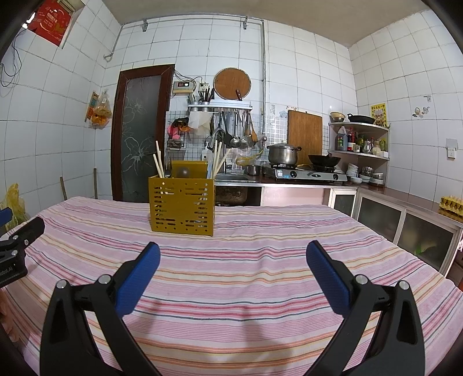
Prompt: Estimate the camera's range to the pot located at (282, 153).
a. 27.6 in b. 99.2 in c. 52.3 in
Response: c.

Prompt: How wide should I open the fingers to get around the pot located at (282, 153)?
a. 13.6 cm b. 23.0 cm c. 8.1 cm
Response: b.

